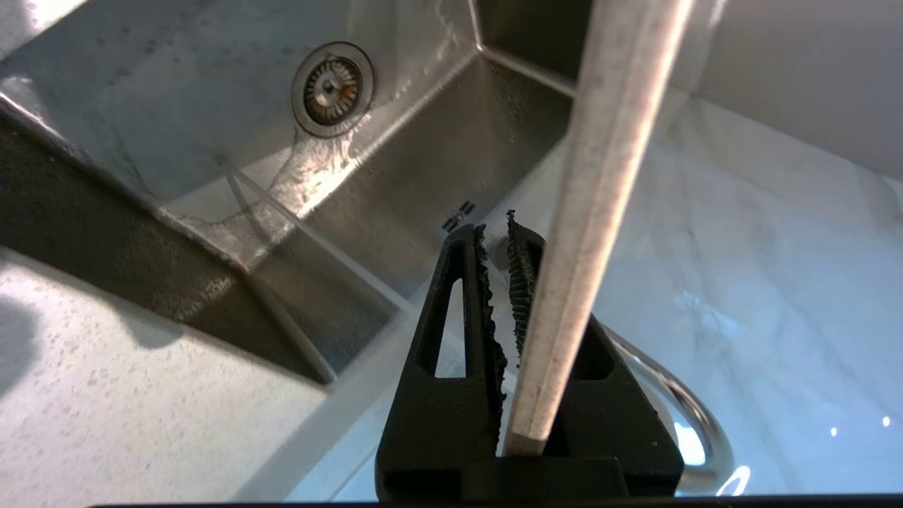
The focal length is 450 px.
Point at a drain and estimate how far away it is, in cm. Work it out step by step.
Position in the image: (334, 76)
Edge pixels: (316, 135), (347, 43)
Size in the image = sqrt((347 - 316)**2 + (135 - 43)**2) = 97 px
Physical size ~ 11.4 cm
Depth = focal length * physical size / size in the image = 450 * 11.4 / 97 = 52.9 cm
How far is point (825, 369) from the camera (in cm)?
49.9
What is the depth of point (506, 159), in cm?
59.2
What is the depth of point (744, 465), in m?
0.477
